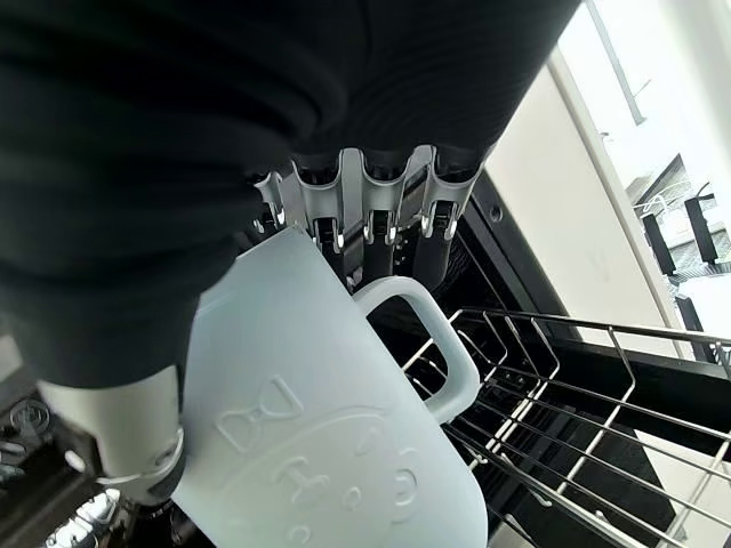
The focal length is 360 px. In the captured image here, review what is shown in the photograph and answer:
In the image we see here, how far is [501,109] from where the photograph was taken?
0.243 ft

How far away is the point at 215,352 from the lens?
10.1 cm

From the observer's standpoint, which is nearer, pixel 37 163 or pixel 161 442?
pixel 37 163

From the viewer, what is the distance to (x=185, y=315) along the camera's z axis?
0.067m

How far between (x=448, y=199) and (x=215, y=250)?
0.097m

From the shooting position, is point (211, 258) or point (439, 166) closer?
point (211, 258)

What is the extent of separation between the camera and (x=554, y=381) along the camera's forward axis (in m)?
0.347

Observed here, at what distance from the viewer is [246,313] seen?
10.4 centimetres

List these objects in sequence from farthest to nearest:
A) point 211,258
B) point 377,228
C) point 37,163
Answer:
point 377,228
point 211,258
point 37,163

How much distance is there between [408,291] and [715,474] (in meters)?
0.216

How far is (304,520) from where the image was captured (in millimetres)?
108

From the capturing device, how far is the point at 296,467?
0.349 feet

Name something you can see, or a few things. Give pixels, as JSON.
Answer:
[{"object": "pale white handled mug", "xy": [332, 458]}]

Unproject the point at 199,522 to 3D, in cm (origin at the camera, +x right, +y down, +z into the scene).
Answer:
(-4.4, 6.9, 10.8)

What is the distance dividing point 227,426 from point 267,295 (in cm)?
3.9

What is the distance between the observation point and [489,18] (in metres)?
0.052

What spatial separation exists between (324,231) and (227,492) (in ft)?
0.337

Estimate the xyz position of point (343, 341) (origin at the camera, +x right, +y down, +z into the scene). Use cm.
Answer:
(-0.2, 1.6, 11.3)
